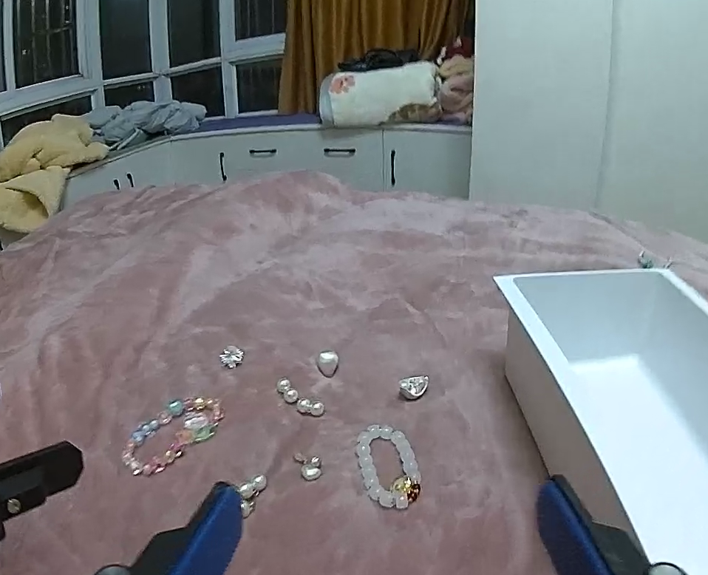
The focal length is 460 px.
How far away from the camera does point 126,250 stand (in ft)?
2.289

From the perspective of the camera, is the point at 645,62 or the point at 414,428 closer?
the point at 414,428

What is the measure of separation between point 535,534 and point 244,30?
8.919 feet

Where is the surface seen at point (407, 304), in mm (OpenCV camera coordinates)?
(58, 18, 495)

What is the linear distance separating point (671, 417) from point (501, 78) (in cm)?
109.5

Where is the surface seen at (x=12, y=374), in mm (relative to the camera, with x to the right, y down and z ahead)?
(-346, 69, 356)

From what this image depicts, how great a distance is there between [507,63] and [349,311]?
3.325ft

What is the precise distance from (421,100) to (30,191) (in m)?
1.427

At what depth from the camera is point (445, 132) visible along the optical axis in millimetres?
1552

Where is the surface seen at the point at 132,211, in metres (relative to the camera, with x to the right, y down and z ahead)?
(-0.471, -0.176, 0.882)

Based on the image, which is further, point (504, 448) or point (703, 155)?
point (703, 155)

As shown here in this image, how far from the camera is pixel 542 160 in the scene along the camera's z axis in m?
1.205

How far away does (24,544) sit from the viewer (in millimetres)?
220

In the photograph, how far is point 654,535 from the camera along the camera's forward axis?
0.140 m

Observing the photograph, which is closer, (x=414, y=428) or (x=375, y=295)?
(x=414, y=428)

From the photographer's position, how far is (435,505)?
0.878ft

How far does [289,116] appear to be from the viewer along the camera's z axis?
2079 mm

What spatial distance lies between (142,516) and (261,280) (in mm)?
318

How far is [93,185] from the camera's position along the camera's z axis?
1.599 metres

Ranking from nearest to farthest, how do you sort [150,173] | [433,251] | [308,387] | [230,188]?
[308,387] < [433,251] < [230,188] < [150,173]

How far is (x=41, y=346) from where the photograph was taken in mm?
391

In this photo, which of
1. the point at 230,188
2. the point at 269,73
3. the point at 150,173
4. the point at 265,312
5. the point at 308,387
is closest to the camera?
the point at 308,387

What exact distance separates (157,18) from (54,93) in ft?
2.965
